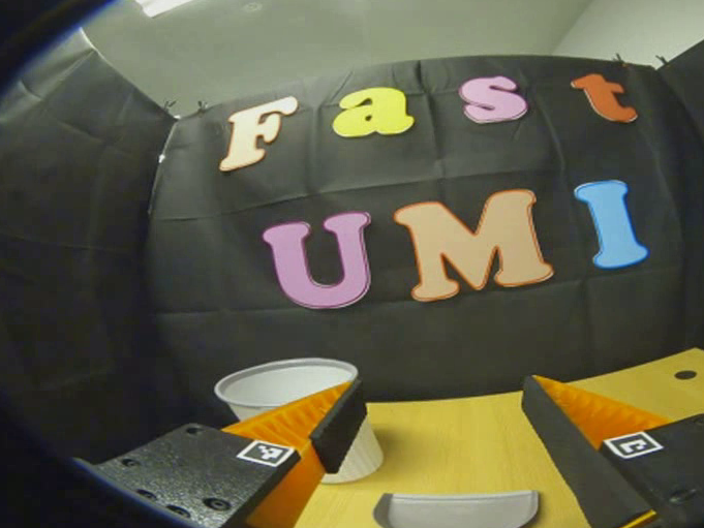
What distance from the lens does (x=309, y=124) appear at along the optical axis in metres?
0.659

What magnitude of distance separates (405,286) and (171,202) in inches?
24.52

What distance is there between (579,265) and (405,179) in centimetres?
37.8

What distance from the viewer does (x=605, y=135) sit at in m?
0.496

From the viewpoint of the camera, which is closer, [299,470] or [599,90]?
[299,470]

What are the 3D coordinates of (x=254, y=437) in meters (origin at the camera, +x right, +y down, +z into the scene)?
(-0.034, 0.060, 0.088)

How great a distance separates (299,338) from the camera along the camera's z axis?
24.70 inches

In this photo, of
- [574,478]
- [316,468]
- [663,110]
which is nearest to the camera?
[574,478]

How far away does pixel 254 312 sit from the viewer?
0.653m

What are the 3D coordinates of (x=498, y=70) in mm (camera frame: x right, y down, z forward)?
(295, -494, 563)

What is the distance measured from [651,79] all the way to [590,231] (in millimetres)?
578

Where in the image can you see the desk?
(458, 441)

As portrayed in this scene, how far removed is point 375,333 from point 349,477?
319 millimetres

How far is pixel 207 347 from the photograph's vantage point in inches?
26.91

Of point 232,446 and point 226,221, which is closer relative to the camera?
point 232,446

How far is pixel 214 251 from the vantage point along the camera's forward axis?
689 millimetres

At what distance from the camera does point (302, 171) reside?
65.2 cm

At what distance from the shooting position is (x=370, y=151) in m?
0.618
